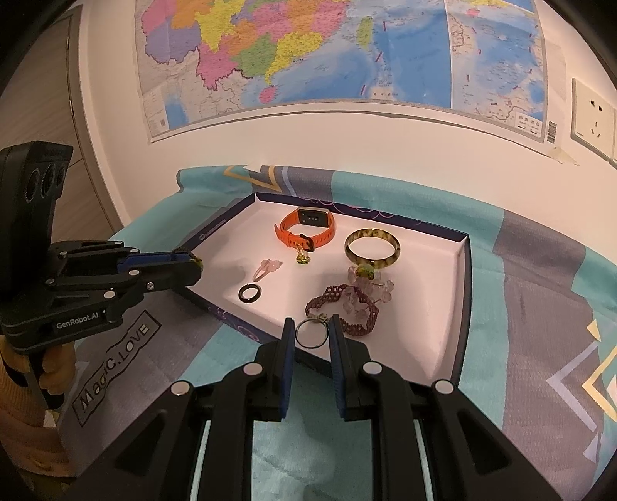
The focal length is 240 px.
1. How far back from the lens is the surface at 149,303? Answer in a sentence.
I'd estimate 23.1 centimetres.
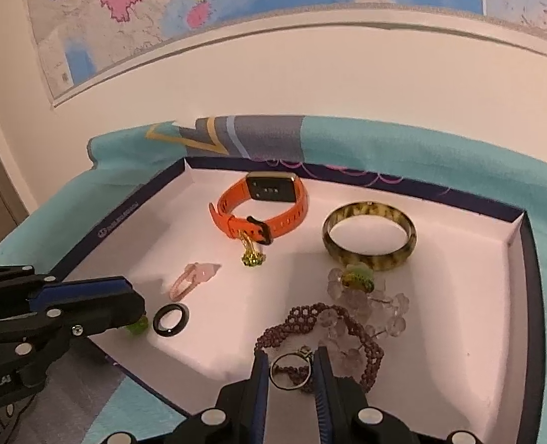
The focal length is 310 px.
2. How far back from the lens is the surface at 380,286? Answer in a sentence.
I'd estimate 15.9 centimetres.
